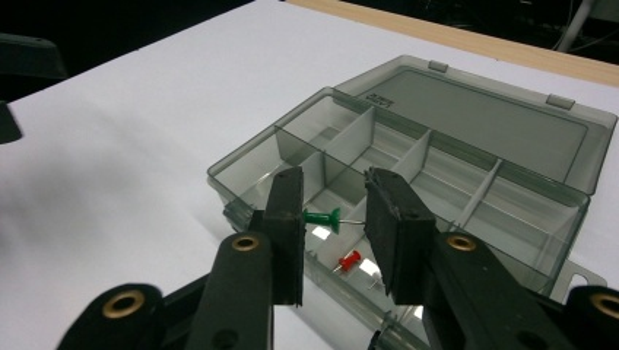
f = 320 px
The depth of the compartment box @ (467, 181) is 0.242 meters.
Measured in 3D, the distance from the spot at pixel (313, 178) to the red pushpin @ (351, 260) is 0.063 meters.
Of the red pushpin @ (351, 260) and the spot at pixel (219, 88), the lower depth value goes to the red pushpin @ (351, 260).
